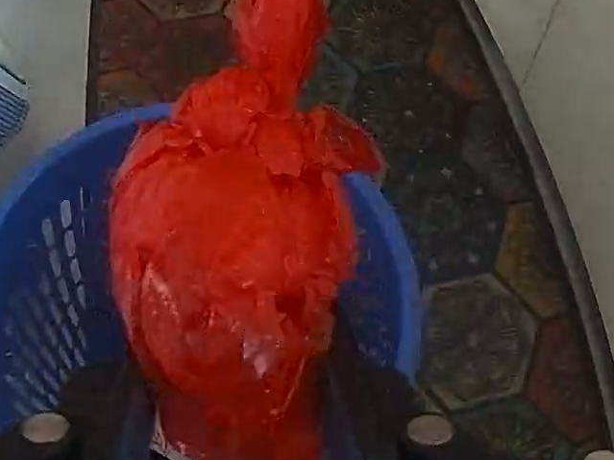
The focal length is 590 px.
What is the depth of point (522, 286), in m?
0.496
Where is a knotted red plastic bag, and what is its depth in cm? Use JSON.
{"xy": [232, 217], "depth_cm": 10.9}
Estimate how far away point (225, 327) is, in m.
0.098
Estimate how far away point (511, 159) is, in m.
0.557
